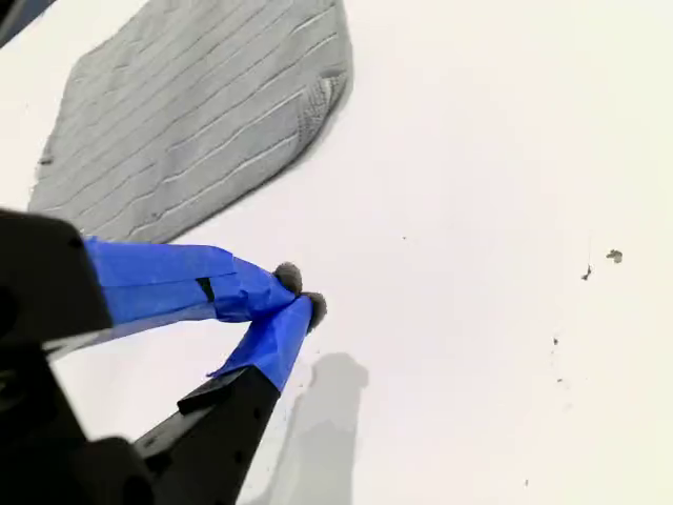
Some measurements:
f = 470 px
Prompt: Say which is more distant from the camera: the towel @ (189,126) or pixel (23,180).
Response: pixel (23,180)

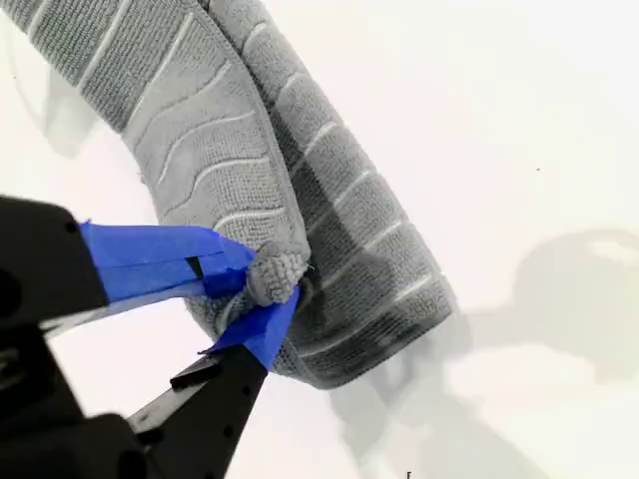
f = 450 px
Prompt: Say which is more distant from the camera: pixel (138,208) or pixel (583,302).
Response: pixel (138,208)

